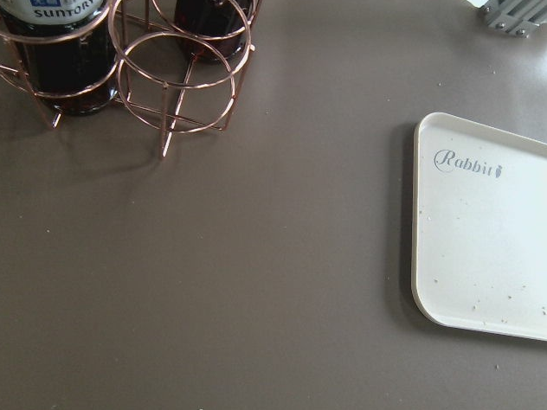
What's the depth of point x=185, y=376 in this frame? In millimetres, please. No need to be exact. 299 mm.
does the camera sit more than 900 mm from the cream tray at x=489, y=248 No.
Give the 3D distance separating point x=185, y=376 and the cream tray at x=489, y=248. In millimetres, please. No need to be exact. I get 317 mm.
Distance of point x=189, y=47 from the lens? In millimetres, please. No need to be exact. Looks like 362 mm.
Compared with point x=217, y=299, is point x=309, y=176 farther from the camera? Yes.
closer one? point x=71, y=265 / point x=318, y=285 Point x=71, y=265 is the nearer one.
What is the depth value of point x=321, y=72? In millimetres, please. No need to be exact. 416 mm.
